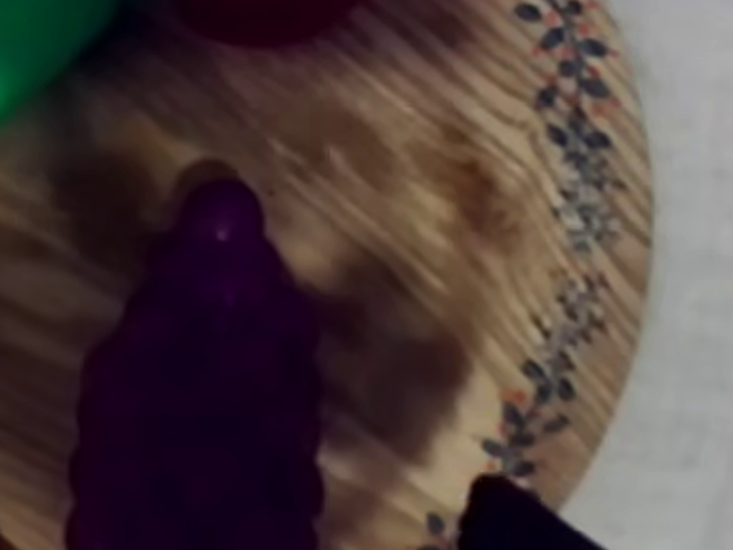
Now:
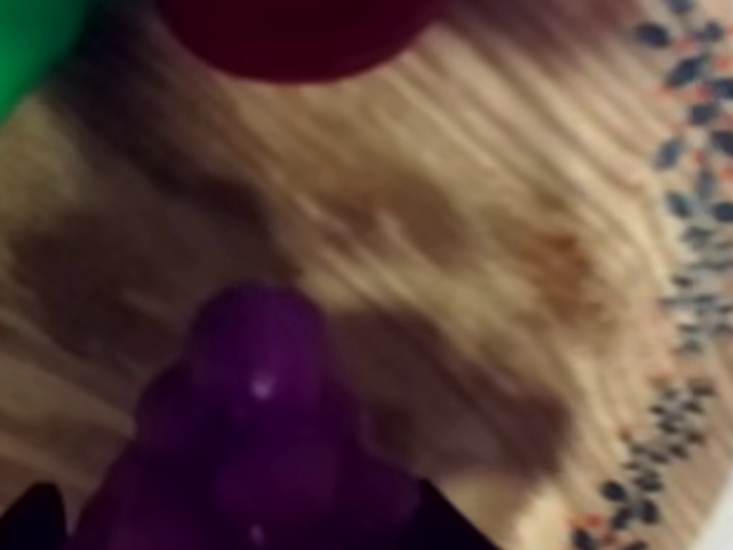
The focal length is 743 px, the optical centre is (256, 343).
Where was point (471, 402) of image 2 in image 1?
[406, 295]
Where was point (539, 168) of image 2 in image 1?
[446, 112]
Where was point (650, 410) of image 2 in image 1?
[554, 299]
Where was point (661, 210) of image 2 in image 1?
[544, 140]
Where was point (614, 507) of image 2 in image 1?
[535, 384]
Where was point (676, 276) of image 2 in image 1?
[562, 190]
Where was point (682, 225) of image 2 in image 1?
[562, 151]
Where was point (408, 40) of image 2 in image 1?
[343, 13]
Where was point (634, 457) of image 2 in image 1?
[547, 340]
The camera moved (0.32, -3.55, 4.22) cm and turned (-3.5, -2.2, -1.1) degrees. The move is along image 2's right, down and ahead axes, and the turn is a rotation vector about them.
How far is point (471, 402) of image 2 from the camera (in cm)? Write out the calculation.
Same point in image 1: (406, 295)
Lens distortion: small
Without the rotation = (406, 295) rotated by (3.5, 2.2, 1.1) degrees = (438, 252)
Disparity in y = 252 - 402 = -150 px
Pixels from centre = 252 - 343 = -91 px
Depth = (focal length * move down - pixels from centre * move ahead) / disparity = (743 * (-3.55) - (-91) * 4.22) / (-150) = (-2637.65 - (-384.02)) / (-150) = -2253.63 / (-150) = 15.0 cm
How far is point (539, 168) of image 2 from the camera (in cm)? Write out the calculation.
Same point in image 1: (446, 112)
Lens distortion: too large to triangulate
Depth ≈ 12.7 cm
